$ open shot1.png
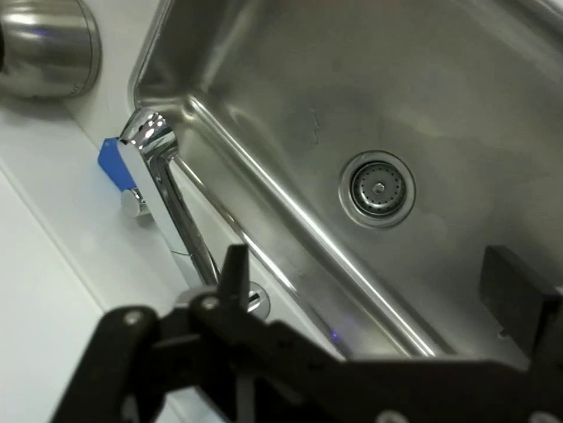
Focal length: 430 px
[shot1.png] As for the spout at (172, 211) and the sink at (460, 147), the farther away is the sink.
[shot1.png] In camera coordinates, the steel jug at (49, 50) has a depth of 605 millimetres.
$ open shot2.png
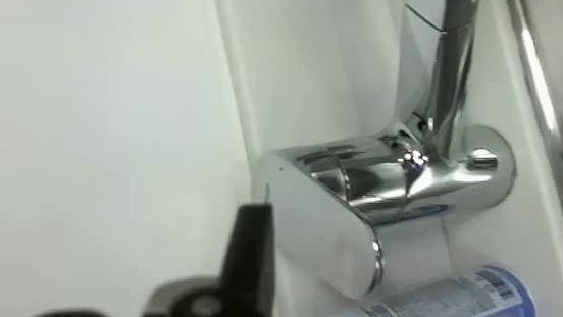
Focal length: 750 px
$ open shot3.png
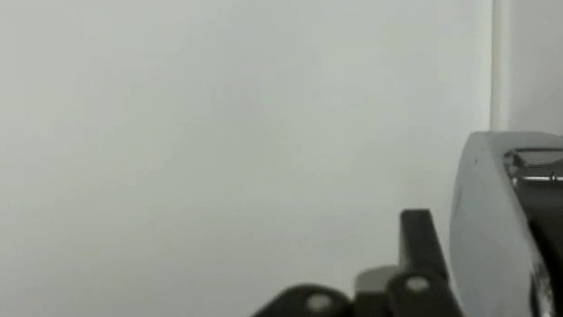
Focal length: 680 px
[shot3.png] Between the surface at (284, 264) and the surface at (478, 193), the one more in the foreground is the surface at (478, 193).
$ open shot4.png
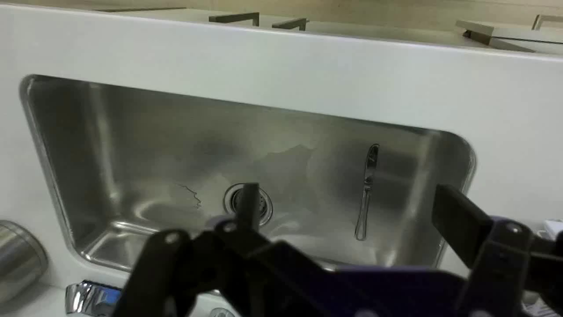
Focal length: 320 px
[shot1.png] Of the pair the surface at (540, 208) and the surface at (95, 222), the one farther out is the surface at (95, 222).
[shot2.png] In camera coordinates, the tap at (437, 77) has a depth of 418 millimetres.
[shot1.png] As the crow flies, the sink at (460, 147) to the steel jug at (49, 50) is 578 millimetres.
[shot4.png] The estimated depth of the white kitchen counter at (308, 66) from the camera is 420 millimetres.
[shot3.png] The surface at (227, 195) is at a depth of 287 millimetres.
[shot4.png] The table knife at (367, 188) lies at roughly 643 millimetres from the camera.
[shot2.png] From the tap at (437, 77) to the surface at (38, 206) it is 231 millimetres.
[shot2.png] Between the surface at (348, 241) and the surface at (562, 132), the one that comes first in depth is the surface at (348, 241).
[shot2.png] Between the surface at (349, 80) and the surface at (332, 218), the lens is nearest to the surface at (332, 218).
